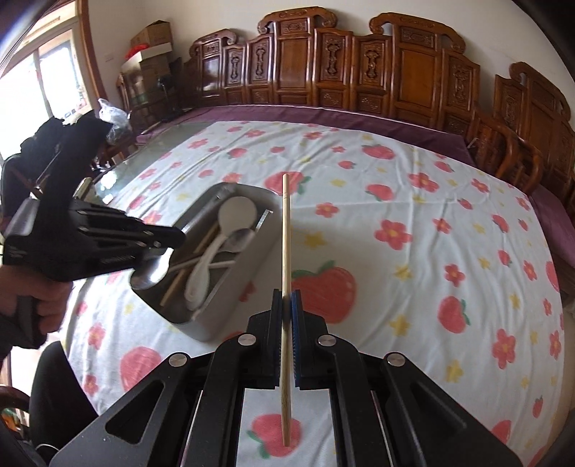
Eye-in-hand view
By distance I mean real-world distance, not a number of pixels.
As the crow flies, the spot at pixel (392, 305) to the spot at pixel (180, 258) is 11.0 inches.
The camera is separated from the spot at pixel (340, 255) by 11.0 inches.
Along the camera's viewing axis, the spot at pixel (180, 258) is 11.2 inches out.
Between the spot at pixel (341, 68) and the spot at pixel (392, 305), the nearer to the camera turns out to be the spot at pixel (392, 305).
